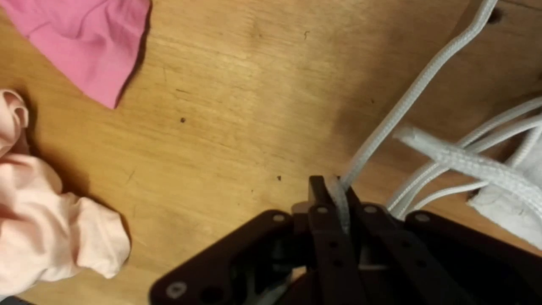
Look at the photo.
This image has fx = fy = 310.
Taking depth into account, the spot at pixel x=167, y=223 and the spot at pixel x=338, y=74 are 21.3 cm apart.
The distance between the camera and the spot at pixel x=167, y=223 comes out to 30.6 cm.
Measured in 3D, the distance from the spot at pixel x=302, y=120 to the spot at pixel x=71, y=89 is 20.4 cm.
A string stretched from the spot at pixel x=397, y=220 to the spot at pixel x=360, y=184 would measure 12.4 cm.
